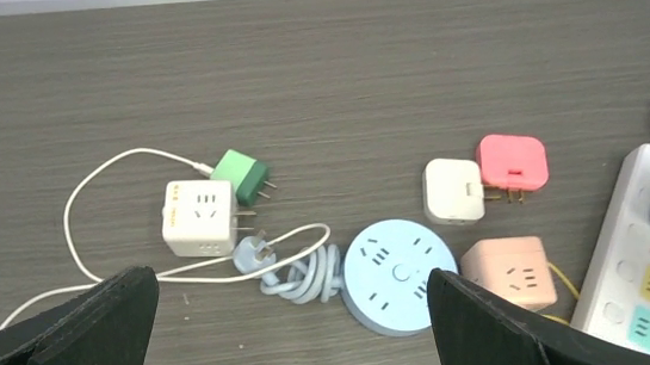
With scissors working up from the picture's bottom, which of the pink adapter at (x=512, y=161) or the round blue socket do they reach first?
the round blue socket
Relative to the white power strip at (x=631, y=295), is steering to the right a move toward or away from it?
toward
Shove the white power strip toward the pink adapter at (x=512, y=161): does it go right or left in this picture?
left
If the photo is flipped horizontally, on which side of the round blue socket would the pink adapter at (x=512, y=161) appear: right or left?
left
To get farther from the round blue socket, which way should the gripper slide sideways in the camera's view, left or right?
left
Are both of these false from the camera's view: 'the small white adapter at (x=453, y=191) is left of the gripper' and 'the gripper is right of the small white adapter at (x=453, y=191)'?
yes
